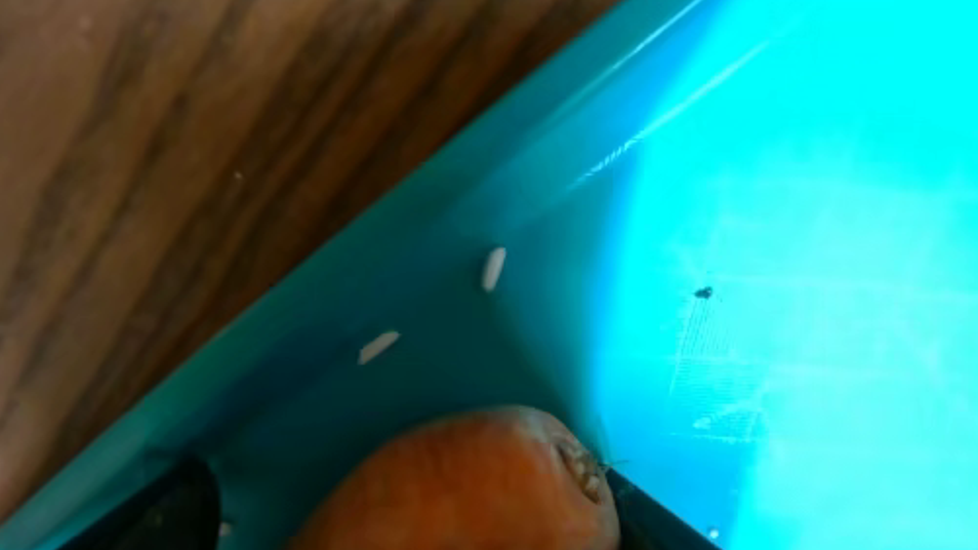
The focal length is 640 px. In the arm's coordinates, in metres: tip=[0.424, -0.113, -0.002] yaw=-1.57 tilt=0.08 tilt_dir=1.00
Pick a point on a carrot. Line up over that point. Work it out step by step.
Carrot: pixel (465, 527)
Spot straight below the gripper: (391, 466)
Gap right in the picture ≈ 0.011 m
Gap up in the picture ≈ 0.012 m (measured in the arm's xy plane; from this camera angle, the point appears below the landing spot)
Picture right, in the arm's axes = (cos(yaw), sin(yaw)) = (cos(-1.57), sin(-1.57)) = (0.001, -1.000)
Picture up, in the arm's axes = (-sin(yaw), cos(yaw)) = (1.000, 0.001)
Move = gap right × picture right + gap up × picture up = 0.011 × (0.001, -1.000) + 0.012 × (1.000, 0.001) = (0.012, -0.011) m
Goal = tip + move = (0.424, -0.113) + (0.012, -0.011) = (0.436, -0.124) m
Distance to move = √(0.012² + (-0.011)²) = 0.016 m
Lined up to begin with (within 0.02 m)? 0.016 < 0.02, so yes
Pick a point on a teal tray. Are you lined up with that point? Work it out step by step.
Teal tray: pixel (738, 176)
Spot straight below the gripper: (391, 466)
Gap right in the picture ≈ 0.044 m
Gap up in the picture ≈ 0.047 m
Picture right, in the arm's axes = (cos(yaw), sin(yaw)) = (cos(-1.57), sin(-1.57)) = (0.001, -1.000)
Picture up, in the arm's axes = (-sin(yaw), cos(yaw)) = (1.000, 0.001)
Move = gap right × picture right + gap up × picture up = 0.044 × (0.001, -1.000) + 0.047 × (1.000, 0.001) = (0.047, -0.044) m
Goal = tip + move = (0.424, -0.113) + (0.047, -0.044) = (0.471, -0.157) m
Distance to move = √(0.047² + (-0.044)²) = 0.064 m
Lined up (within 0.02 m)? 0.064 ≥ 0.02, so no
